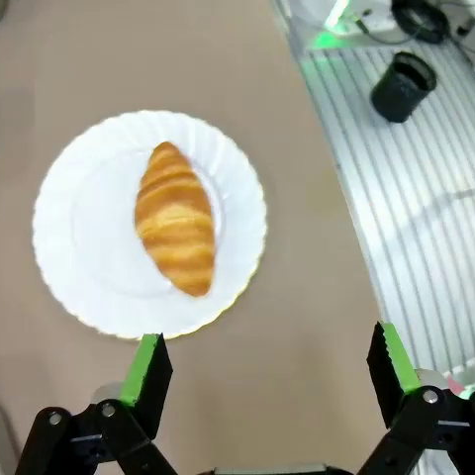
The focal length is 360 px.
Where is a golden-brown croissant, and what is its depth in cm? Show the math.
Pixel: (174, 218)
Opposite edges: (134, 221), (213, 217)
Apparent span = sqrt((213 - 134)^2 + (221 - 217)^2) = 79 px
Physical span: about 6.7 cm
Depth = focal length * physical span / apparent span = 360 * 6.7 / 79 = 30.5 cm
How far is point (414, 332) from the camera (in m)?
0.471
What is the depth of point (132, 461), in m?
0.075
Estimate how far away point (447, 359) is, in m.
0.465
